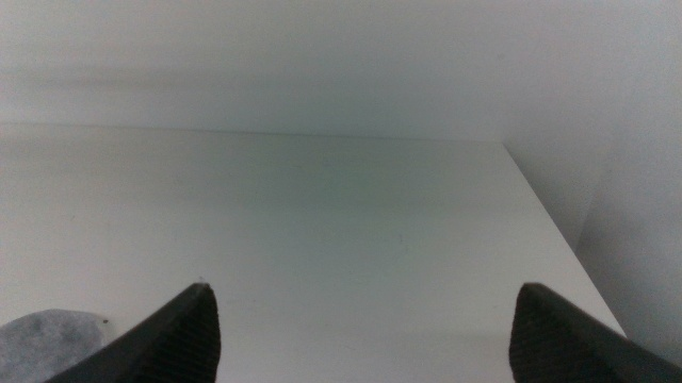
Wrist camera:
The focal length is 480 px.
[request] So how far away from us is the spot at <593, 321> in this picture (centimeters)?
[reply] Approximately 9.5 centimeters
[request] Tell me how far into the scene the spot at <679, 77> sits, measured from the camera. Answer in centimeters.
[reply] Approximately 53.3 centimeters
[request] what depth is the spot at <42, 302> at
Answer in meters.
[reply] Approximately 0.347 meters
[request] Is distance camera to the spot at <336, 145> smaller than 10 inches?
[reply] No
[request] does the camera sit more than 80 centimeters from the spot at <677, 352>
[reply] No
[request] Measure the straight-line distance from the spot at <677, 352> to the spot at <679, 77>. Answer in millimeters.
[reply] Approximately 302 millimeters
